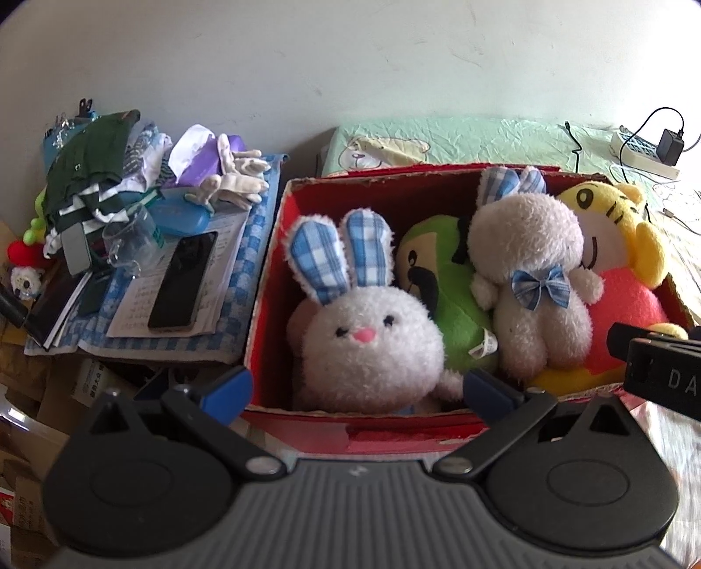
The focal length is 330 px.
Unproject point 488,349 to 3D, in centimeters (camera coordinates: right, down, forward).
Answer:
(7.7, 3.5, 18.4)

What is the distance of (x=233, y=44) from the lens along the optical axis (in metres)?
0.448

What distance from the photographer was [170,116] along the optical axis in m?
0.559

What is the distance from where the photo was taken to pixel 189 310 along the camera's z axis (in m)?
0.368

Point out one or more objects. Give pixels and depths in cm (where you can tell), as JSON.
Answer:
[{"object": "green plush", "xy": [443, 293], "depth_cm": 20.5}, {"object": "red cardboard box", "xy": [267, 280], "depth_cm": 20.0}, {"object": "dark phone", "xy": [183, 280], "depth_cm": 40.2}, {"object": "white gloves", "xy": [238, 177], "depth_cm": 43.2}, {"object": "bow-tie rabbit", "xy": [534, 280]}, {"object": "small white rabbit", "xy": [370, 345], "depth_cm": 15.6}]

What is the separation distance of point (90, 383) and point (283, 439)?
117.2 cm

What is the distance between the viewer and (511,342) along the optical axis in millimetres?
183

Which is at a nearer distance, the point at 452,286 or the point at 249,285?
the point at 452,286

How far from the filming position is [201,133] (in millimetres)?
498

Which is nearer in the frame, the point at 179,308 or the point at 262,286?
the point at 262,286

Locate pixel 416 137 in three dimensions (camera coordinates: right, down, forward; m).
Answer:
(0.098, -0.275, 0.532)

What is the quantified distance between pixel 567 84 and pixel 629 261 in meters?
0.554

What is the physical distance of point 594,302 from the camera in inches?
6.97

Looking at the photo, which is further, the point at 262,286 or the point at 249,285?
the point at 249,285

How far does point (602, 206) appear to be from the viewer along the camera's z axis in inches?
7.30

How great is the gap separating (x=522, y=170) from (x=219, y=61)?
0.589 meters

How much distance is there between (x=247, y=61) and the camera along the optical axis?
481mm

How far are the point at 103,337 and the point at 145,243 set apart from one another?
160 mm
